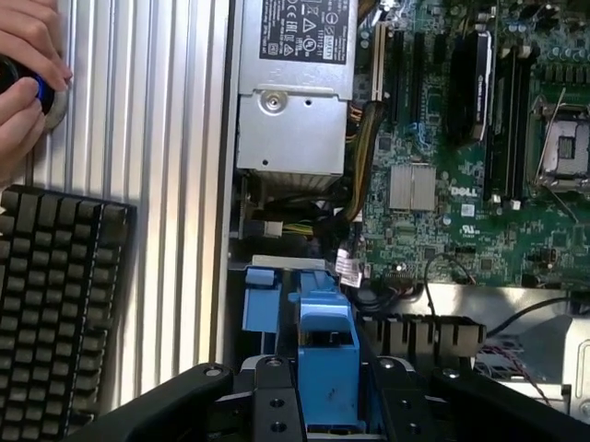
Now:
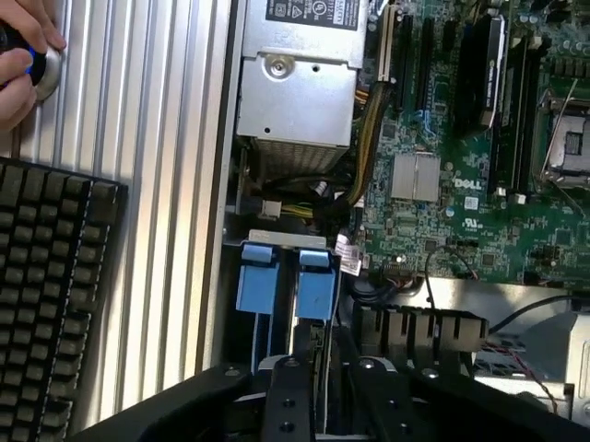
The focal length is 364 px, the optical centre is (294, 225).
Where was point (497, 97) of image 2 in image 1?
[486, 111]
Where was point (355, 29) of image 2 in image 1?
[344, 63]
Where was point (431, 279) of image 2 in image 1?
[431, 285]
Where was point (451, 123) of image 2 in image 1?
[445, 134]
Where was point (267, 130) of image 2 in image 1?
[265, 162]
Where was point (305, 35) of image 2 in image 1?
[297, 71]
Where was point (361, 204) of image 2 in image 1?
[360, 218]
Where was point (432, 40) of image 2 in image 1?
[424, 53]
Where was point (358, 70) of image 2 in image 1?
[348, 101]
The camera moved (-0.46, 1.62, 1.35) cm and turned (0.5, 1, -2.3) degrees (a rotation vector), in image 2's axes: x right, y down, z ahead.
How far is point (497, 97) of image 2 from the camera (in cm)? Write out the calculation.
Match in image 1: (486, 111)
Lens distortion: small
Corrected for the turn = (486, 111) rotated by (-0.5, -1, 2.3) degrees = (482, 123)
Shift in y = 123 - 97 = 26 px
Pixels from centre = 123 - 225 = -102 px
Depth = (focal length × move down - pixels from centre × move ahead) / shift = (364 × 1.62 - (-102) × 1.35) / 26 = (589.68 - (-137.7)) / 26 = 727.38 / 26 = 28.0 cm
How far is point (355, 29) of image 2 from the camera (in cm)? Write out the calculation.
Match in image 1: (344, 63)
Lens distortion: small
Corrected for the turn = (344, 63) rotated by (-0.5, -1, 2.3) degrees = (344, 69)
Shift in y = 69 - 29 = 40 px
Pixels from centre = 69 - 225 = -156 px
Depth = (focal length × move down - pixels from centre × move ahead) / shift = (364 × 1.62 - (-156) × 1.35) / 40 = (589.68 - (-210.6)) / 40 = 800.28 / 40 = 20.0 cm
